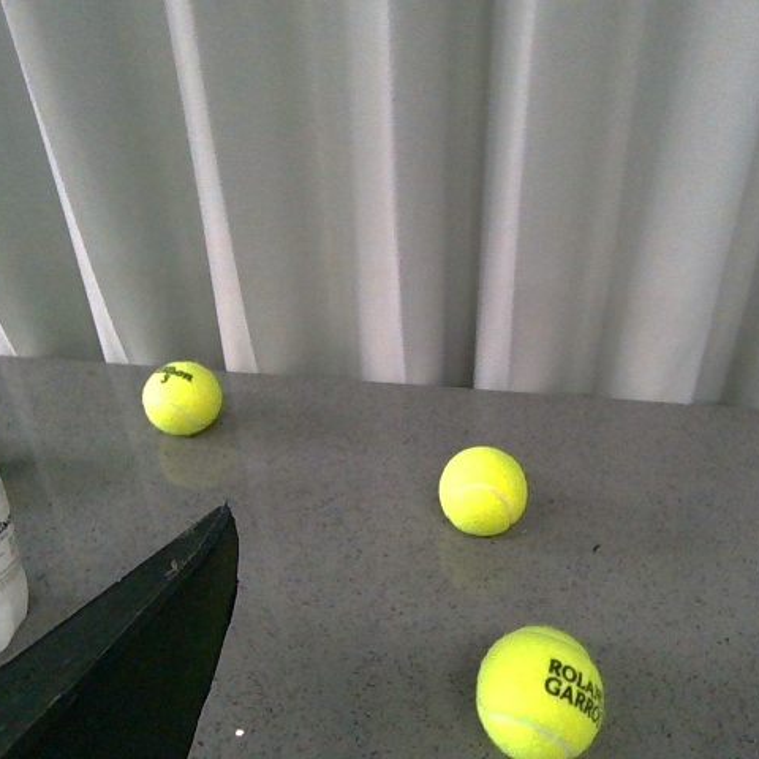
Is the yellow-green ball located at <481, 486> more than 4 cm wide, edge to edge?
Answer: Yes
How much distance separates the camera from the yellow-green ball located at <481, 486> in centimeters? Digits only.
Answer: 45.3
